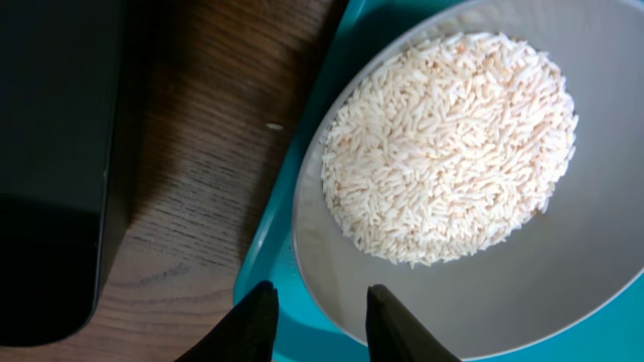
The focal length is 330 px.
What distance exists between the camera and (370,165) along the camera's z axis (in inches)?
4.69

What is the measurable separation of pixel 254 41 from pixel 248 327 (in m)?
0.093

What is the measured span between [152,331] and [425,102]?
0.558 ft

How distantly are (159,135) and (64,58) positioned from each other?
3.7 centimetres

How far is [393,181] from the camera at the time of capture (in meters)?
0.121

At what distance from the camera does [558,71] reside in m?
0.104

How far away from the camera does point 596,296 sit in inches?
4.32

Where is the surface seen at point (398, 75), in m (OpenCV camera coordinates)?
(0.024, -0.034, 0.104)

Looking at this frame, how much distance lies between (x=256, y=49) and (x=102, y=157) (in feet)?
0.238

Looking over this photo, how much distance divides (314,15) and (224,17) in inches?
1.20

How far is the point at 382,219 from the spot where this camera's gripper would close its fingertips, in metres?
0.046

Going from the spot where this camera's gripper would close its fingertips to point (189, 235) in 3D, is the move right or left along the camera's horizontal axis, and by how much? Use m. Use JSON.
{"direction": "left", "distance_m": 0.058}

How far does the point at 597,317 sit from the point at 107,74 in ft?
0.907

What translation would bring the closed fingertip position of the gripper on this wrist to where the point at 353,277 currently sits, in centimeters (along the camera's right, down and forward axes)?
(1.3, 0.2, 2.8)

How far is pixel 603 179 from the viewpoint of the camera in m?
0.110

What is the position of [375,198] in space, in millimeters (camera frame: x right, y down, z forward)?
(20, 6, 125)

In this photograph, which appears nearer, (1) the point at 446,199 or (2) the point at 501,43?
(2) the point at 501,43

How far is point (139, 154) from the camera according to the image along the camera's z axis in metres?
0.126

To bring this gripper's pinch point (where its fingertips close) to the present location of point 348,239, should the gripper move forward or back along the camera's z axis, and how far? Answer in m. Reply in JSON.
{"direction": "forward", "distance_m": 0.038}

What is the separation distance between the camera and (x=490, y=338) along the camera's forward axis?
0.118 meters

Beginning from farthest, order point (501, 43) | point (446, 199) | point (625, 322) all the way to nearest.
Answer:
point (625, 322), point (446, 199), point (501, 43)

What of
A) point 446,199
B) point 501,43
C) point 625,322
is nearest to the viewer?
point 501,43

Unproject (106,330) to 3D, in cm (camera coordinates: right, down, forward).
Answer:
(-11.0, 7.5, 16.4)

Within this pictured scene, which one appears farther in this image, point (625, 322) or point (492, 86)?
point (625, 322)

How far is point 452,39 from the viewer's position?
10.0cm

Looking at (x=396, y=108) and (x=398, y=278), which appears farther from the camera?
(x=398, y=278)

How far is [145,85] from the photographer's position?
0.114 metres
